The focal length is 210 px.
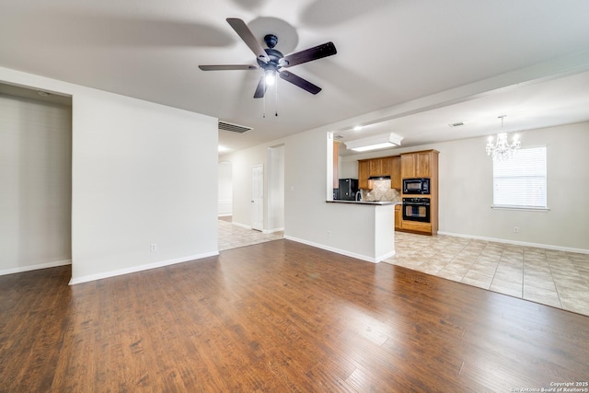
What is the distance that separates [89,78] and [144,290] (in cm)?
284

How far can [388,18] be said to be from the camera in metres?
1.78

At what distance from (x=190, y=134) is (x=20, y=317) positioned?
3.04 m

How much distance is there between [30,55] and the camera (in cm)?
228

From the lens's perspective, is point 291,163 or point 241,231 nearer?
point 291,163

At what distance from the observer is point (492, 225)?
5340 millimetres

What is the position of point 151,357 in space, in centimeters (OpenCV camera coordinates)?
(-111, 125, 163)

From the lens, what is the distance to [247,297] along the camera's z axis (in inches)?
100

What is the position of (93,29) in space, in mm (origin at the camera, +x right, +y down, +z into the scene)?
(-1808, -1498, 1900)

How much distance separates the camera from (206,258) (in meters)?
4.03

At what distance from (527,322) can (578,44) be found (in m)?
2.76

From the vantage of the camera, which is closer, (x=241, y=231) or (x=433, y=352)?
(x=433, y=352)

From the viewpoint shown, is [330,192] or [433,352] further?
[330,192]

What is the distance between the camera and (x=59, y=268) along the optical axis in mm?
3523

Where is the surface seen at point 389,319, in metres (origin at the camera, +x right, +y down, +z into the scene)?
(0.96, 1.24, 2.12)

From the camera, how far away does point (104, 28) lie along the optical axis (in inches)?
74.0

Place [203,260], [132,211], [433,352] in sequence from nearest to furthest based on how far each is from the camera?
[433,352] → [132,211] → [203,260]

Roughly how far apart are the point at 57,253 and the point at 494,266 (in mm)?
7451

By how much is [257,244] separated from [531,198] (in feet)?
21.2

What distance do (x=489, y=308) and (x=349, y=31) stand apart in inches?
126

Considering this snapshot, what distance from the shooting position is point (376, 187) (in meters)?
7.41

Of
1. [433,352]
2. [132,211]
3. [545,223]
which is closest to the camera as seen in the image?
[433,352]

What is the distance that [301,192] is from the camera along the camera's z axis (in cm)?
521
